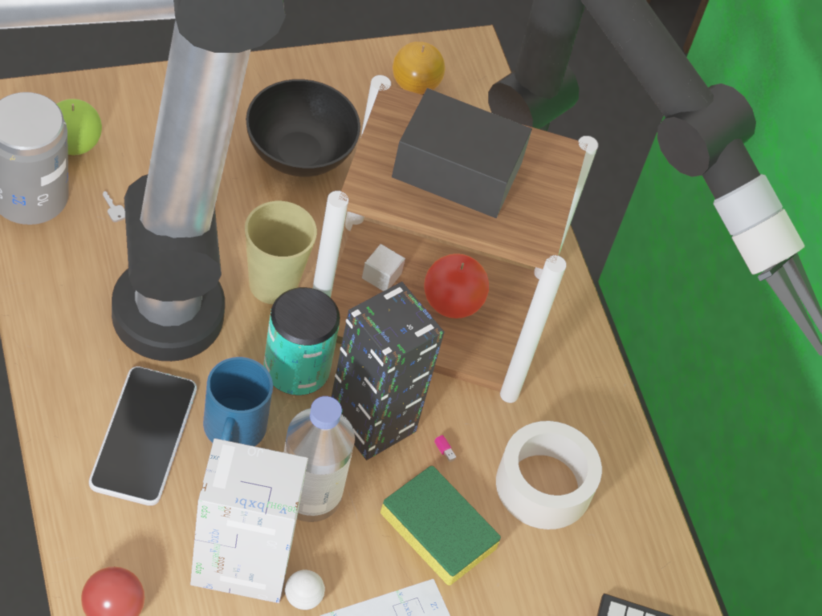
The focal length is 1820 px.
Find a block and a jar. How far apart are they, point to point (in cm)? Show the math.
Block: at (383, 268), depth ≈ 204.7 cm
Jar: at (32, 159), depth ≈ 197.2 cm
Difference across the image ≈ 39.7 cm
Depth difference = 204.7 - 197.2 = 7.5 cm
Total distance = √(difference across the image² + depth difference²) = √(39.7² + 7.5²) = 40.4 cm
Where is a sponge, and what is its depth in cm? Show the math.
Position in the image: (440, 524)
Edge pixels: (404, 485), (477, 564)
Size in the image = √((477 - 404)² + (564 - 485)²) = 108 px
True size ≈ 11.4 cm
Distance from the camera = focal length × true size / size in the image = 1820 × 11.4 / 108 = 192.1 cm
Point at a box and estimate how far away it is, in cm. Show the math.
Position in the image: (246, 520)
Edge pixels: (197, 510), (294, 530)
Size in the image = √((294 - 197)² + (530 - 510)²) = 99 px
True size ≈ 9.3 cm
Distance from the camera = focal length × true size / size in the image = 1820 × 9.3 / 99 = 171.0 cm
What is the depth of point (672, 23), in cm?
334.8
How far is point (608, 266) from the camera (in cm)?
293.6
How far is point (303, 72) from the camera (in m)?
2.257
